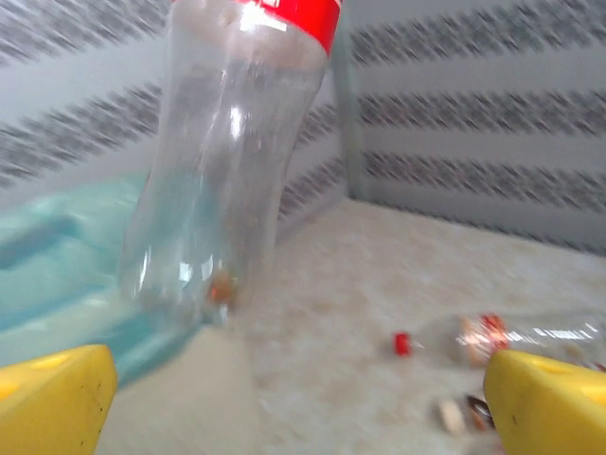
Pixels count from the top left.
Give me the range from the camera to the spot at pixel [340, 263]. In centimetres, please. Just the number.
71.5
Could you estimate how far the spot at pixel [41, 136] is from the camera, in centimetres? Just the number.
49.0
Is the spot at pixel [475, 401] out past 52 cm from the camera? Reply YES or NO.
NO
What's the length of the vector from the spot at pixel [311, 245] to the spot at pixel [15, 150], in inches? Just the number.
20.6
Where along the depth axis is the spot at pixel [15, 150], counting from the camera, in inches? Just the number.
18.7
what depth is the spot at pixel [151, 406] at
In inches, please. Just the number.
10.2
